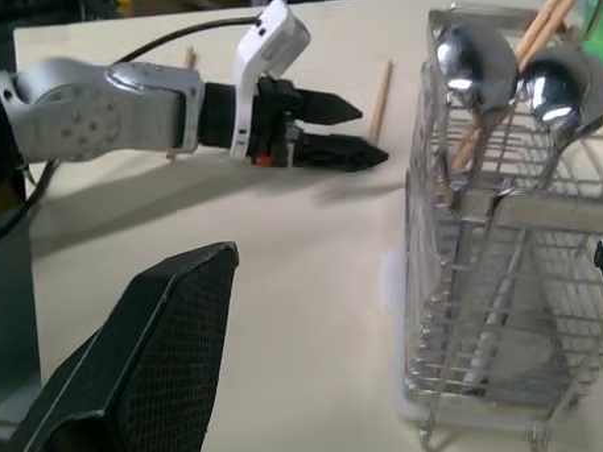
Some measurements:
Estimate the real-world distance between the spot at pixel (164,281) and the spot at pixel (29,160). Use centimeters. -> 31.5 centimeters
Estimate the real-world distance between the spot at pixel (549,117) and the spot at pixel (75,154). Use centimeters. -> 29.3 centimeters
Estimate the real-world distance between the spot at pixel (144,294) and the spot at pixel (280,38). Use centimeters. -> 32.2 centimeters
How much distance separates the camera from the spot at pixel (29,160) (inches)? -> 13.6 inches
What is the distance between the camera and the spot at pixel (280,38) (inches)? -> 14.3 inches
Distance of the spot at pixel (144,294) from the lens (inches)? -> 2.9 inches
